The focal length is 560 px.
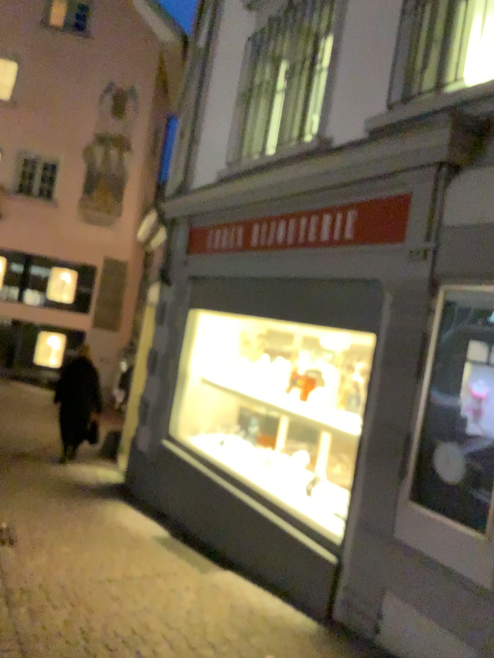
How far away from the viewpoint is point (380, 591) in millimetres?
2891

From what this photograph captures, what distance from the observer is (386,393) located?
3.08m

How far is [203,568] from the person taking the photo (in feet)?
12.6

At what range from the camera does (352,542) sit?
10.1ft

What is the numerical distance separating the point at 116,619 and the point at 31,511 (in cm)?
199

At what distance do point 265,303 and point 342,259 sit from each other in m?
0.95

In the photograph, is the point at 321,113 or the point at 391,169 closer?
the point at 391,169

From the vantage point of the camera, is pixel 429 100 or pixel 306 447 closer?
pixel 429 100

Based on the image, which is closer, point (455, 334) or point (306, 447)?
point (455, 334)

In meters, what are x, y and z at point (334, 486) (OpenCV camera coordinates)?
(0.66, 1.23, 4.16)

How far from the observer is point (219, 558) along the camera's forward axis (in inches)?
164

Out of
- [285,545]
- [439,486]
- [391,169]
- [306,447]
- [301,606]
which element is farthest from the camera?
[306,447]

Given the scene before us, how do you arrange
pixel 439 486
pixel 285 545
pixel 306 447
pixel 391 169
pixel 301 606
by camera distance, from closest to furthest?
pixel 439 486 → pixel 391 169 → pixel 301 606 → pixel 285 545 → pixel 306 447

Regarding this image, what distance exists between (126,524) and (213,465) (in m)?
0.87

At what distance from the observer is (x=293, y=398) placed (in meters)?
4.89

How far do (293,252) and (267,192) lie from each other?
19.1 inches

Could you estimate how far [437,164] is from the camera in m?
2.85

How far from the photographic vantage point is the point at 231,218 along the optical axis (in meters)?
4.89

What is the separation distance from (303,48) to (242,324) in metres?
2.24

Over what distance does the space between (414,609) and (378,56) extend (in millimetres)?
3223

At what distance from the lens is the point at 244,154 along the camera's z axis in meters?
4.62

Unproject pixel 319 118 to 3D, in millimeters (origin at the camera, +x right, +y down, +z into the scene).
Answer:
(519, -1450, 3957)

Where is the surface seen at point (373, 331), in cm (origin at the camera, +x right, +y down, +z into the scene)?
(75, 6, 330)
